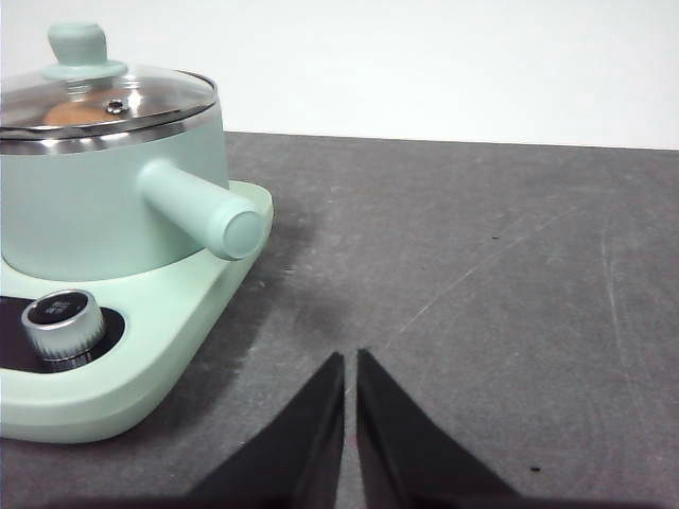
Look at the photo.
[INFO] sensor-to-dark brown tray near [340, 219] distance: no dark brown tray visible
